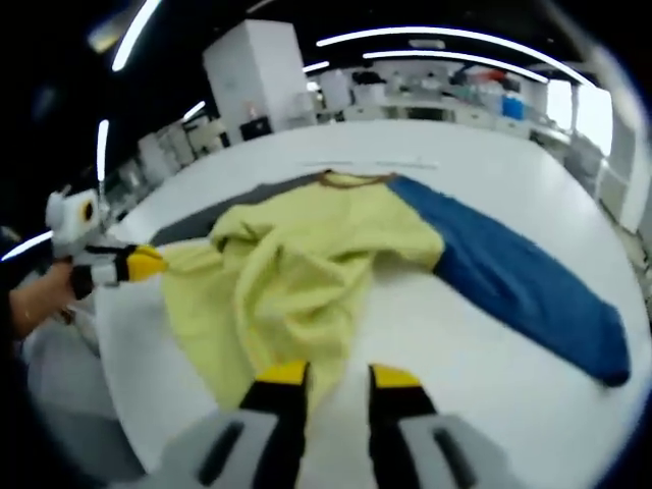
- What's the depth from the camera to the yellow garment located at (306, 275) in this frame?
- The camera is 0.152 meters from the yellow garment located at (306, 275).
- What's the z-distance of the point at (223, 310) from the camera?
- 0.183 meters or so.
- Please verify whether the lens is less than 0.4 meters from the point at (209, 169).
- no
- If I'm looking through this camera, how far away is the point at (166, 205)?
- About 0.605 meters from the camera.
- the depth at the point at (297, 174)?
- The point at (297, 174) sits about 0.414 meters away.
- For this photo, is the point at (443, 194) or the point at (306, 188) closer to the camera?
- The point at (443, 194), it seems.
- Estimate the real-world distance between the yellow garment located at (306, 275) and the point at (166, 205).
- 0.799 meters
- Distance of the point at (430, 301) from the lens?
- It's 0.153 meters away.
